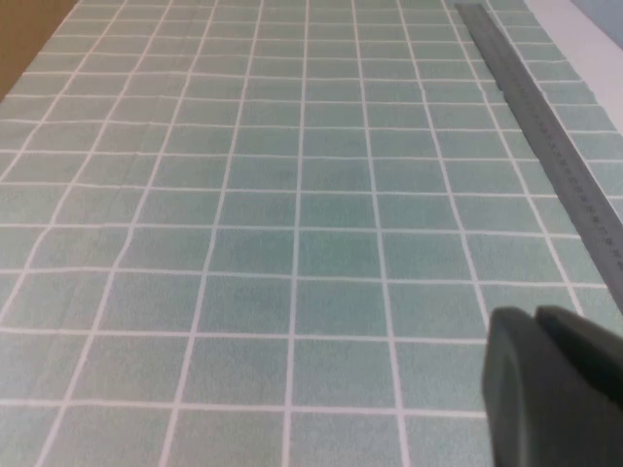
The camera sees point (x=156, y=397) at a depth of 0.257 m.
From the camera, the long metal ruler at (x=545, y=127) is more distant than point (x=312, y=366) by 0.161 m.
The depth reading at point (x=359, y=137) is 0.420 m.
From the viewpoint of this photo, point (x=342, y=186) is 0.376 m away.
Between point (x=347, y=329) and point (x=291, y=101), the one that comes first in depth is point (x=347, y=329).
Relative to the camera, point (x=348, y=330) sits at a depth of 0.287 m.
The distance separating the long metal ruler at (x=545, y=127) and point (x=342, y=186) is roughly 0.168 m.
